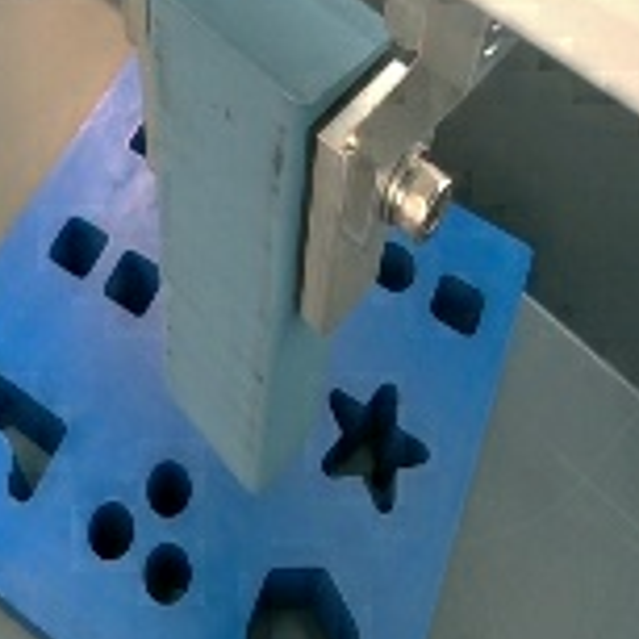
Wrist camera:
Estimate how far the point at x=603, y=386 lies from the point at x=39, y=423 in the physical scene. -> 0.293 m
What is the depth value of the point at x=39, y=423? -> 0.284 m
What's the range from the camera to the point at x=603, y=386? -> 0.373 m
